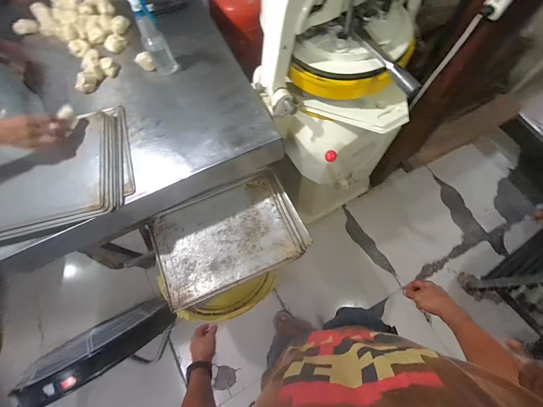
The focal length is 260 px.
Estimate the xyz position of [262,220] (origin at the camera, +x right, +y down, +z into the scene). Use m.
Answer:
(-0.029, 0.056, 0.857)

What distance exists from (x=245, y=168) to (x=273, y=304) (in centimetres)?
68.6

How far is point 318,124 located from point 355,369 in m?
0.704

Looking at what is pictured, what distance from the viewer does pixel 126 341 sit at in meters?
0.819

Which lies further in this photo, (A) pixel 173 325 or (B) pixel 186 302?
(A) pixel 173 325

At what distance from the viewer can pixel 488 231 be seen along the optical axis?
1.350 m

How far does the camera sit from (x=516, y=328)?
43.98 inches

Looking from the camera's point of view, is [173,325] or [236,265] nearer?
[236,265]

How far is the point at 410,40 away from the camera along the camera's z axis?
710 mm

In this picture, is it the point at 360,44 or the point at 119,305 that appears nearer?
the point at 360,44

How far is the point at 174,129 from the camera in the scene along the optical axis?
783 millimetres

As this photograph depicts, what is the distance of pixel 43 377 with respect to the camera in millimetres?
748

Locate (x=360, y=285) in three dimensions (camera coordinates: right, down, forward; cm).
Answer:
(44.8, 41.5, 129.9)

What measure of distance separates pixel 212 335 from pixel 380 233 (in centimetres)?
111.7

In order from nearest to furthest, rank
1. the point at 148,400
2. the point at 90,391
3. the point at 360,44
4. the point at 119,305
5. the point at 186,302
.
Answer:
the point at 360,44 → the point at 186,302 → the point at 90,391 → the point at 148,400 → the point at 119,305

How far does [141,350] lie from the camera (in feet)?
3.601

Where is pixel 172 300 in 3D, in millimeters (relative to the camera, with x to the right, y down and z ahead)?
(-290, 282, 748)

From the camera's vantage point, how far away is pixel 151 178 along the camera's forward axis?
732 mm

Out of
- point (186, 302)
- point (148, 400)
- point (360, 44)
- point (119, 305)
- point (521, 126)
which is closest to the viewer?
point (360, 44)

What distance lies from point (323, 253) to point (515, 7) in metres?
1.091

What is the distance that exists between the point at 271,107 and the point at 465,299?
1.256 meters

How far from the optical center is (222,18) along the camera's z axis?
123.1cm

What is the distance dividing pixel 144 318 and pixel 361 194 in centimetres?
121.3
